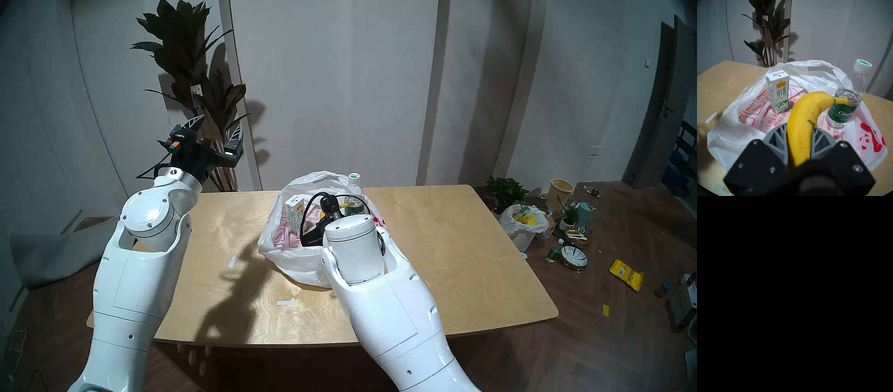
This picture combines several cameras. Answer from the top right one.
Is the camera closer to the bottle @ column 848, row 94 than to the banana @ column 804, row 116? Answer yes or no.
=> No.
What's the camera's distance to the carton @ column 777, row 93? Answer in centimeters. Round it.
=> 25 centimeters.
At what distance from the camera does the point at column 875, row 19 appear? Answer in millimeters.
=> 754 millimeters.
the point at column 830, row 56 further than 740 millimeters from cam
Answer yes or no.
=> Yes.
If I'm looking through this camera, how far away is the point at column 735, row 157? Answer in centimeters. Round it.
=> 16 centimeters.
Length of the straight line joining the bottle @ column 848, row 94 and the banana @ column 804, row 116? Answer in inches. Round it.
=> 5 inches.
